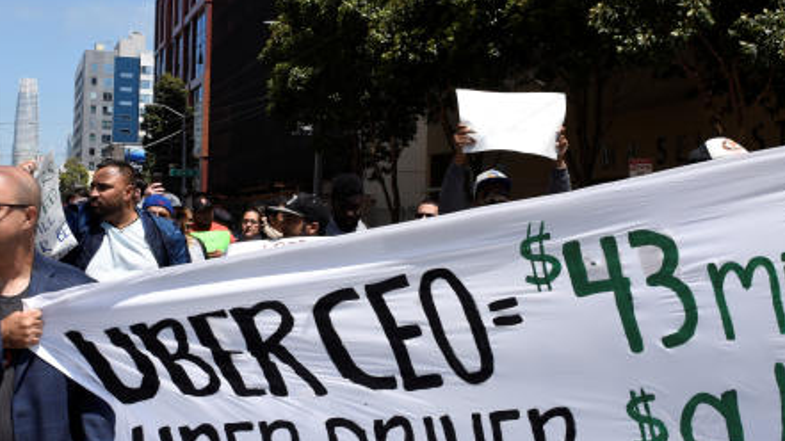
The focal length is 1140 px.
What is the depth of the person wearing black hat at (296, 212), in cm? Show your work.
Opposite edges: (269, 210), (328, 210)
Actual span: about 35.6 cm
Span in pixels = 328 - 269 = 59 px
Depth = focal length * actual span / span in pixels = 1140 * 35.6 / 59 = 687.9 cm
